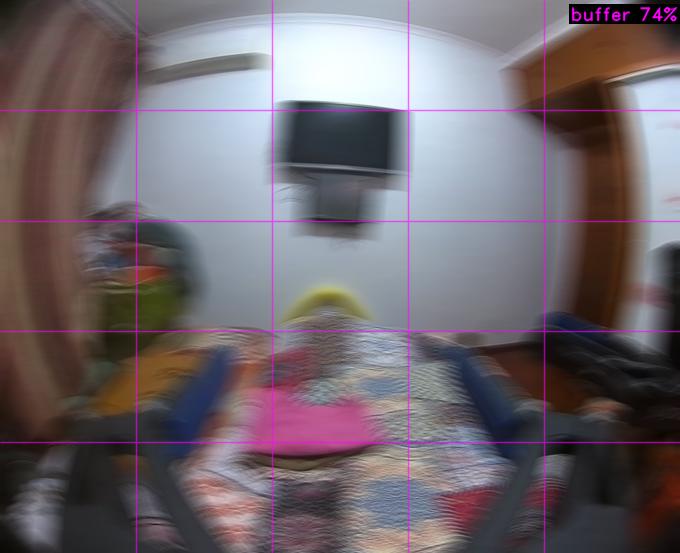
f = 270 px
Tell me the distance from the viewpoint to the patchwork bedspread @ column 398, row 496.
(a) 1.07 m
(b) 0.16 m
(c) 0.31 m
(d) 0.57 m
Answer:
c
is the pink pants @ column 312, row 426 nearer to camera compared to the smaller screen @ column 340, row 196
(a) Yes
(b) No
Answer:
a
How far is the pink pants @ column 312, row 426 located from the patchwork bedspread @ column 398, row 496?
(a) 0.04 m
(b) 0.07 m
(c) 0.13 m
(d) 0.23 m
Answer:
d
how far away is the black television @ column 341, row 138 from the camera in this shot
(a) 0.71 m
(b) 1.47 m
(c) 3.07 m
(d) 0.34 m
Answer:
b
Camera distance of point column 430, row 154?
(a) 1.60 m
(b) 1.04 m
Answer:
a
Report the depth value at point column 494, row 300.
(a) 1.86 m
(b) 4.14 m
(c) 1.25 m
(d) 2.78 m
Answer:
a
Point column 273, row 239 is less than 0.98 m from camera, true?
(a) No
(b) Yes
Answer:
a
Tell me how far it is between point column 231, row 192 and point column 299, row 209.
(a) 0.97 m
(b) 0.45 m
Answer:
b
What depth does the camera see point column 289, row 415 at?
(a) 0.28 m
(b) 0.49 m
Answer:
b
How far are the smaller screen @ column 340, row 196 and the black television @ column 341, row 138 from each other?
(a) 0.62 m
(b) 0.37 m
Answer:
b
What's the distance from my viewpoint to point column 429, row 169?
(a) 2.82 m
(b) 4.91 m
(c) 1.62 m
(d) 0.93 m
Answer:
c
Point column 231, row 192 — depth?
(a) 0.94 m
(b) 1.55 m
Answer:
b
